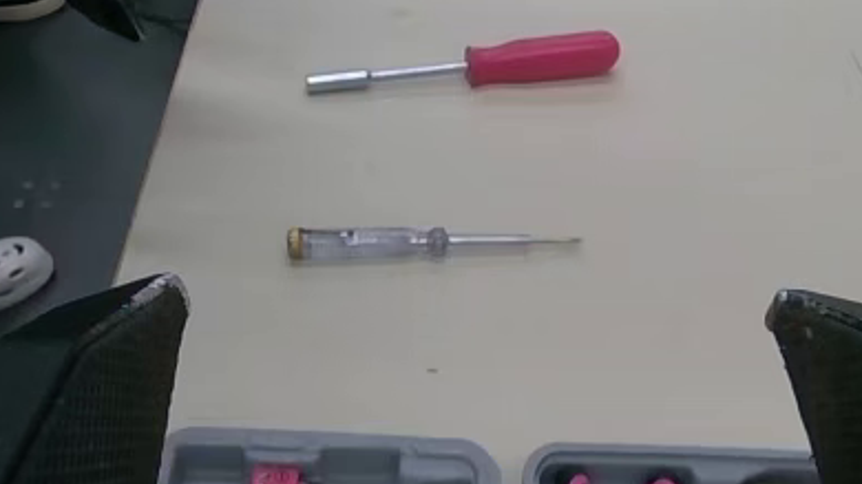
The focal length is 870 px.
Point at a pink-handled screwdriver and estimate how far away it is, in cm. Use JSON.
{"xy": [566, 56], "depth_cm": 47.1}
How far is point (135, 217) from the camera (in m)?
0.40
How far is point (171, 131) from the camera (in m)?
0.44
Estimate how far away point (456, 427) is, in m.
0.33
